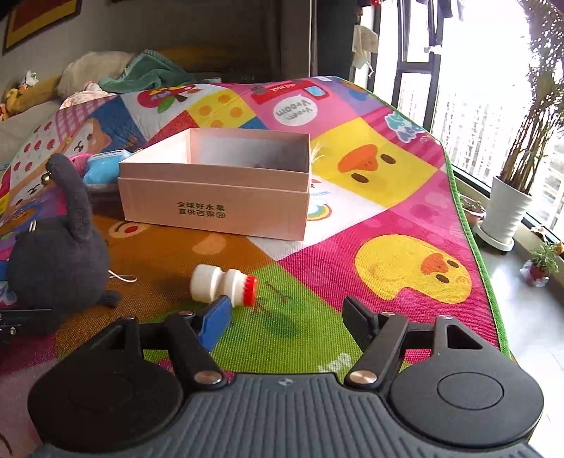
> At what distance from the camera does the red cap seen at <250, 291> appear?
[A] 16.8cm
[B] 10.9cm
A
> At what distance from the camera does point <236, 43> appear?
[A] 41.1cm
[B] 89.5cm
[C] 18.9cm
B
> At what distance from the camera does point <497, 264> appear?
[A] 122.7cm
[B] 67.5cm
A
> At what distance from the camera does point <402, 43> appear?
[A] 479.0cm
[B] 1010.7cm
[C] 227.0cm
C
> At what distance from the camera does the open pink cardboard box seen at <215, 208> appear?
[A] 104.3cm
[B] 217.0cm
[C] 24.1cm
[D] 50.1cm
C
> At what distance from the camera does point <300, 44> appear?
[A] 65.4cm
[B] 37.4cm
A
